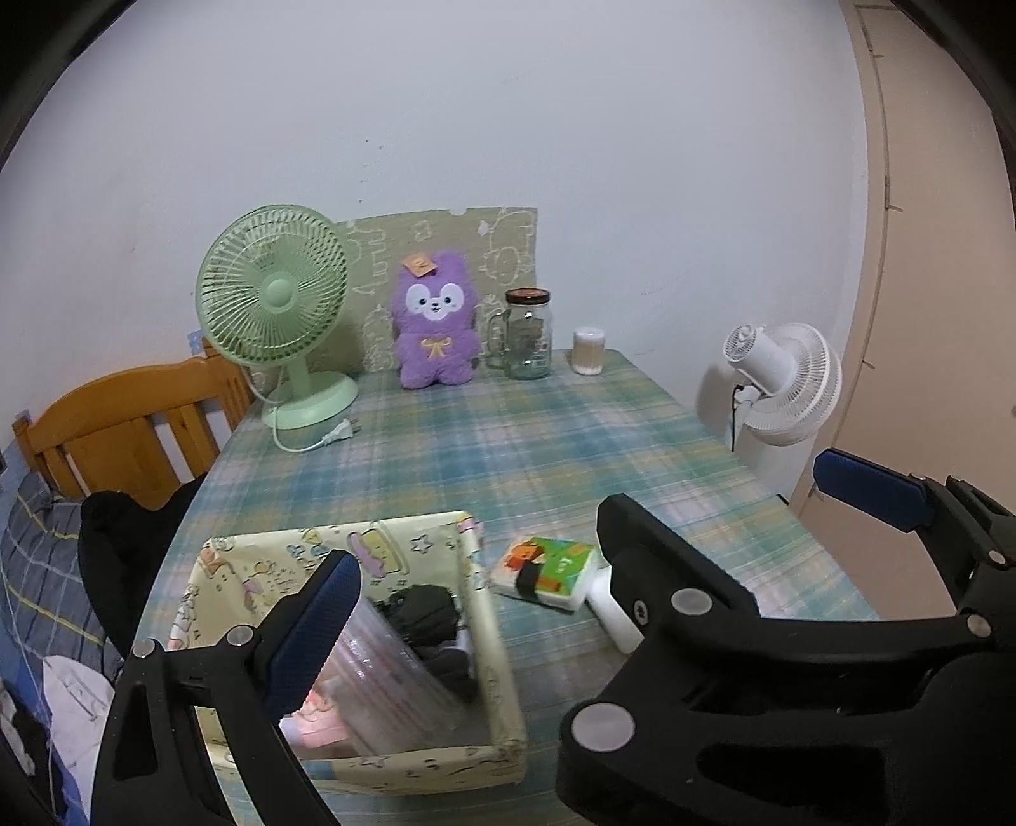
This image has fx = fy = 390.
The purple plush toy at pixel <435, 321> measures 13 cm across.
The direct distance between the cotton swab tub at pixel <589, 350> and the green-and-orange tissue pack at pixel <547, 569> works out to 45 cm.
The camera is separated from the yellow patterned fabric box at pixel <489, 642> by 17 cm.
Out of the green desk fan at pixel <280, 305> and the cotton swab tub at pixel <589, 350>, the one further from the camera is the cotton swab tub.
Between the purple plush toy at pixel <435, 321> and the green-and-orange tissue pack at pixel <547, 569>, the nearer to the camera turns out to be the green-and-orange tissue pack.
